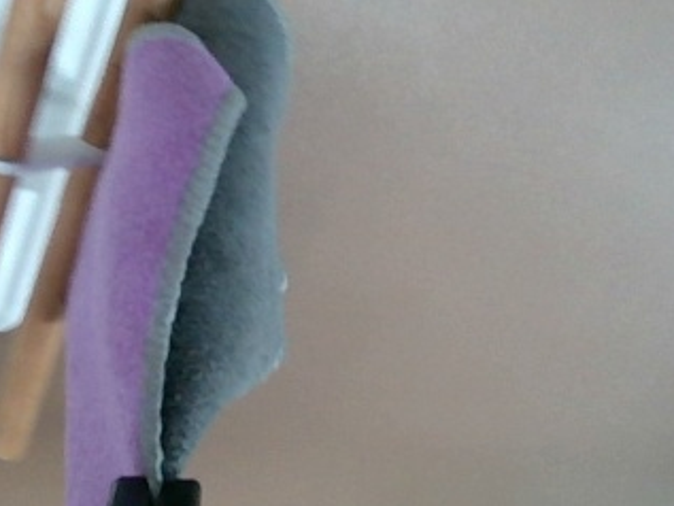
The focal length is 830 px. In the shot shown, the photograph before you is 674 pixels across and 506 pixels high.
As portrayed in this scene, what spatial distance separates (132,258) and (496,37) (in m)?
0.327

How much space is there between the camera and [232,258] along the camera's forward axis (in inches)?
8.05

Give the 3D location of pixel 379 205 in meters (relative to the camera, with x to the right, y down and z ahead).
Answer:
(0.022, -0.026, 0.463)

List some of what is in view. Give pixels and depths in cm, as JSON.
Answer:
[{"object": "towel", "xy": [158, 258], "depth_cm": 17.7}, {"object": "rods", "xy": [15, 75], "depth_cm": 20.2}]

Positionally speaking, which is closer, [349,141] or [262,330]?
[262,330]

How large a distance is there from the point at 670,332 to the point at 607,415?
8.2cm

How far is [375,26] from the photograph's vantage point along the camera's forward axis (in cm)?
41.0

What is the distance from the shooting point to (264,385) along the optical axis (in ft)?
1.567

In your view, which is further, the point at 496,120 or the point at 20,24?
the point at 496,120

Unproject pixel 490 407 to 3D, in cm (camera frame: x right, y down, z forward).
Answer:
(10.6, 10.9, 60.6)

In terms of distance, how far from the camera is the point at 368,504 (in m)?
0.584

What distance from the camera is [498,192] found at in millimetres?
511

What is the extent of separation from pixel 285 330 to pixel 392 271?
7.3cm

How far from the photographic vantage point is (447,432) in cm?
59.5

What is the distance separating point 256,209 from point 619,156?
400 mm

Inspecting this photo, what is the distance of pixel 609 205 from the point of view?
574 millimetres

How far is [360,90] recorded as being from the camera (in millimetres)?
422

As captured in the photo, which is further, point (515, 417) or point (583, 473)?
point (583, 473)
